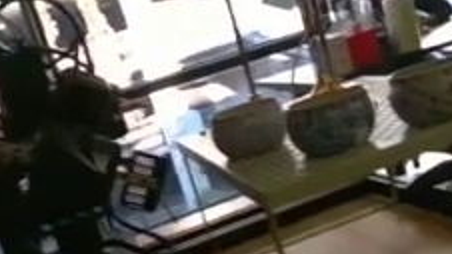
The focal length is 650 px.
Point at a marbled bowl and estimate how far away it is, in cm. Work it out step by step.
Pixel: (333, 115)
Endpoints: (291, 133), (372, 111)
Apparent size = √((372 − 291)² + (133 − 111)²) = 84 px
Actual size ≈ 5.7 cm
Depth = focal length × actual size ÷ apparent size = 650 × 5.7 ÷ 84 = 44.1 cm
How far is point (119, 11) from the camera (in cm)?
387.6
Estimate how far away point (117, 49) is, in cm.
392.2
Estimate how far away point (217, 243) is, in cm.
81.0
